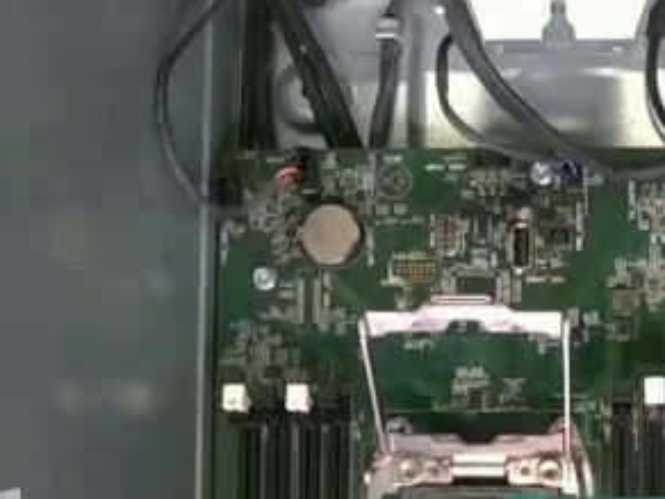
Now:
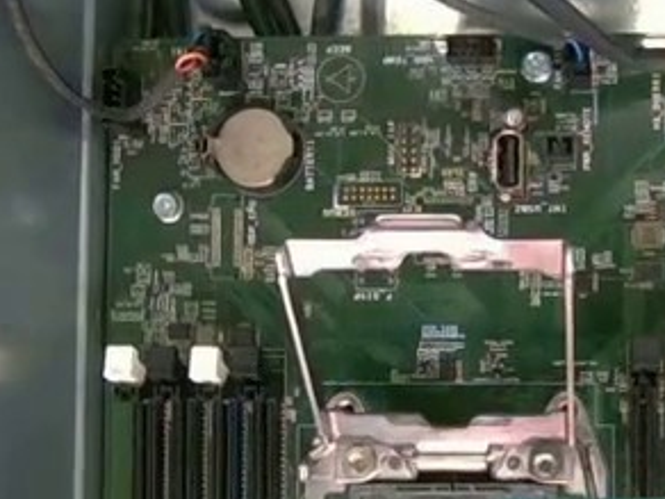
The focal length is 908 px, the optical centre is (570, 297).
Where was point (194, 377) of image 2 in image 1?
[289, 407]
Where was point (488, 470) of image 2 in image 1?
[506, 476]
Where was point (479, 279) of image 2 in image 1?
[500, 336]
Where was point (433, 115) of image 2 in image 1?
[464, 208]
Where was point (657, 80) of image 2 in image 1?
[632, 183]
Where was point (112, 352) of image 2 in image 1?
[228, 388]
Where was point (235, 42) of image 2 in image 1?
[315, 154]
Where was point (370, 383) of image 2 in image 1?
[416, 411]
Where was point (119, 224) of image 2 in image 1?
[226, 290]
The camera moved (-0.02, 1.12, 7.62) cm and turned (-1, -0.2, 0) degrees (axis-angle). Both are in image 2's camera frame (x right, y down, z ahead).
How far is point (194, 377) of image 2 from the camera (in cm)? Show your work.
In image 1: (289, 407)
Lens distortion: small
With the camera's turn undone = (289, 407) rotated by (1, 0.2, 0) degrees = (293, 391)
Parallax in x = 293 − 194 = 99 px
Pixels from centre = 293 − 570 = -277 px
Depth = (focal length × move right − pixels from centre × move ahead) ÷ parallax = (908 × (-0.02) − (-277) × 7.62) ÷ 99 = (-18.16 − (-2110.74)) ÷ 99 = 2092.58 ÷ 99 = 21.1 cm
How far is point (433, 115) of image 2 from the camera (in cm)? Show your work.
In image 1: (464, 208)
Lens distortion: small
With the camera's turn undone = (464, 208) rotated by (1, 0.2, 0) degrees = (467, 192)
Parallax in y = 192 − 115 = 77 px
Pixels from centre = 192 − 297 = -105 px
Depth = (focal length × move down − pixels from centre × move ahead) ÷ parallax = (908 × 1.12 − (-105) × 7.62) ÷ 77 = (1016.96 − (-800.1)) ÷ 77 = 1817.06 ÷ 77 = 23.6 cm
